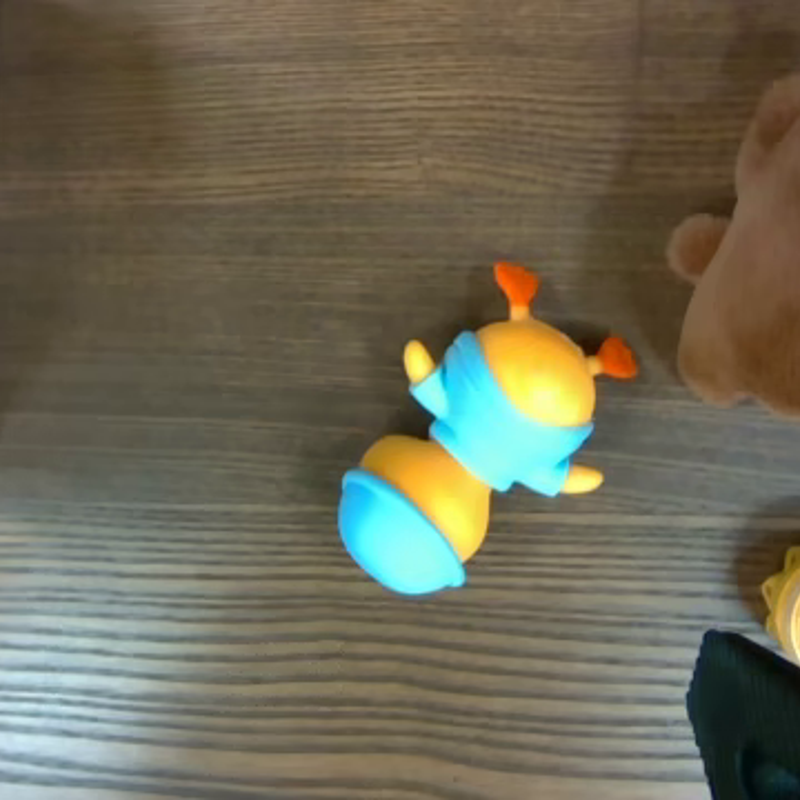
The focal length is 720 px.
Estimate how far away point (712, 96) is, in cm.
25.5
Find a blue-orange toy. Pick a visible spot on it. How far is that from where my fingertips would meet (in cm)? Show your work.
Where the fingertips would meet: pixel (338, 662), depth ≈ 9.5 cm
Blue-orange toy: pixel (507, 396), depth ≈ 22.5 cm
Forward = object depth − fingertip depth = 22.5 − 9.5 = 13.0 cm
Right of the fingertips ≈ 5.2 cm
Down from the fingertips ≈ -3.5 cm
Straight-line distance = √(forward² + right² + down²) = √(13.0² + 5.2² + (-3.5)²) = 14.4 cm
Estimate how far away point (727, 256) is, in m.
0.219
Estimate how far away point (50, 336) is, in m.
0.290
